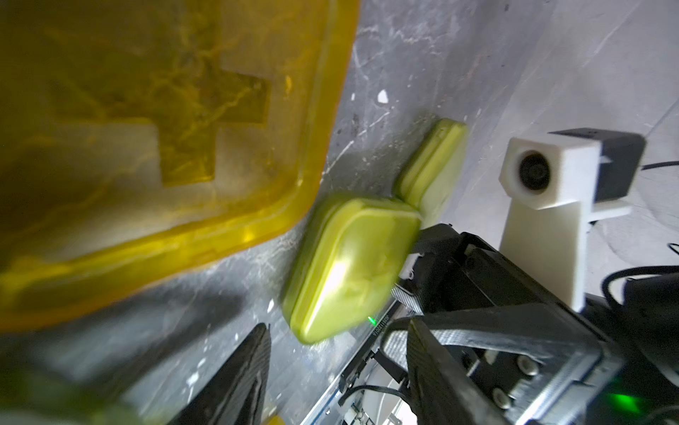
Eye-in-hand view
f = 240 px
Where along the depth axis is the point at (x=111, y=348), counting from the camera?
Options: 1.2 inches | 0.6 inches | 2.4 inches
2.4 inches
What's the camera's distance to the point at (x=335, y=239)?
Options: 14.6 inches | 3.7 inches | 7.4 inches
3.7 inches
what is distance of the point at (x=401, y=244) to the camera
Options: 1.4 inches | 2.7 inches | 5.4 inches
5.4 inches
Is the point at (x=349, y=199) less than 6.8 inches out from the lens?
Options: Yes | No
Yes
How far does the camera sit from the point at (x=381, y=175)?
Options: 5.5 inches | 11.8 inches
5.5 inches
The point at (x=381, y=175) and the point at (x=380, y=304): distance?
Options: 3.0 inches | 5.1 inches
3.0 inches
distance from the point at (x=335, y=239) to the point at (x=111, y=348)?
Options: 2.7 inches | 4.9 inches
2.7 inches
